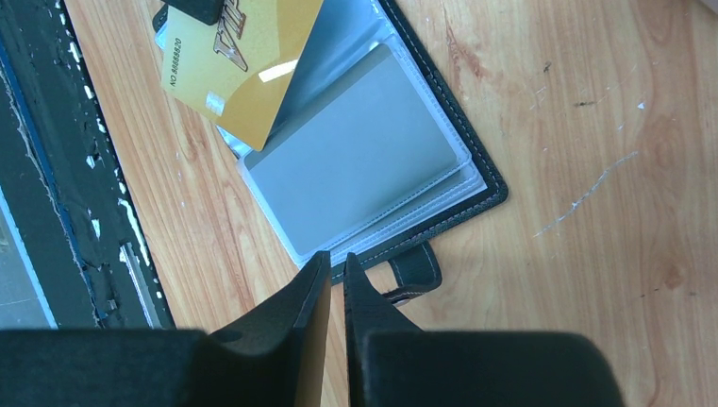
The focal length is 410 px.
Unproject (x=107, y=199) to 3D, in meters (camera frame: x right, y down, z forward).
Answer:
(-0.159, -0.002, 0.251)

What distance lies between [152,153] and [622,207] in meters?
0.23

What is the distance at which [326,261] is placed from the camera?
145mm

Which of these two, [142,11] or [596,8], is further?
[142,11]

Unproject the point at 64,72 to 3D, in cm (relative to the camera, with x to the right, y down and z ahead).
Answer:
(-17.7, -7.9, 23.9)

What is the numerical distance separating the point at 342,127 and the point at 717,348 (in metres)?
0.16

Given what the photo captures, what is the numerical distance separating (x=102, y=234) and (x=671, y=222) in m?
0.30

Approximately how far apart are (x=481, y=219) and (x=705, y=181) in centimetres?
7.5

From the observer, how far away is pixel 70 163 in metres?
0.26

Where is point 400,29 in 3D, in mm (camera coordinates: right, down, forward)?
(16, -68, 159)

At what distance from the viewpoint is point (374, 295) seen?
99 mm

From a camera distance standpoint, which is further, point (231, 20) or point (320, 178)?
point (320, 178)

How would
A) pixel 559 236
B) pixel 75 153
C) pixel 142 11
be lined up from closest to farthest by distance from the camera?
pixel 559 236
pixel 142 11
pixel 75 153

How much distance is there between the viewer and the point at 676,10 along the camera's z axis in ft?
0.43

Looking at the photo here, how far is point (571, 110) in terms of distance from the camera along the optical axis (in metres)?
0.15

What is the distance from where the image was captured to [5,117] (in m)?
0.26

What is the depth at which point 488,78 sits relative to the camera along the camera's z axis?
156mm

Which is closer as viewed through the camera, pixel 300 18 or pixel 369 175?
pixel 300 18

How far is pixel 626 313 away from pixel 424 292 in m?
0.08

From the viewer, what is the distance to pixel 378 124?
0.530 feet

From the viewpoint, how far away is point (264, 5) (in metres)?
0.14

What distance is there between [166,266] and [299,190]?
12.0 cm

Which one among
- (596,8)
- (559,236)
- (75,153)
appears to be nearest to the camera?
(596,8)
